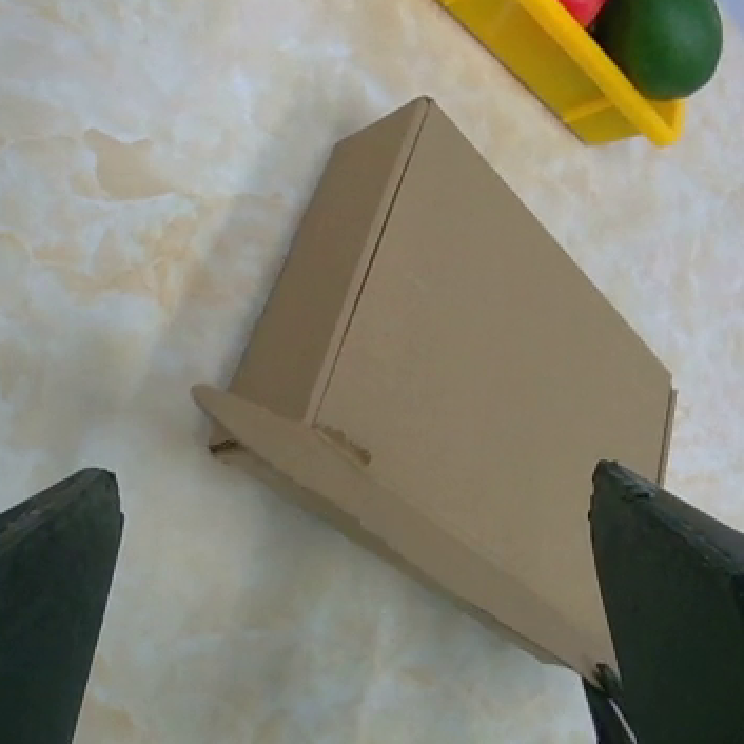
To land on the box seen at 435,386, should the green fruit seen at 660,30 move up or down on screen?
down

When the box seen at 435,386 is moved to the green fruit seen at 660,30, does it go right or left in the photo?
right

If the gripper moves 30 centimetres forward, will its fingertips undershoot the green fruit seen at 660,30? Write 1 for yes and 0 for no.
1

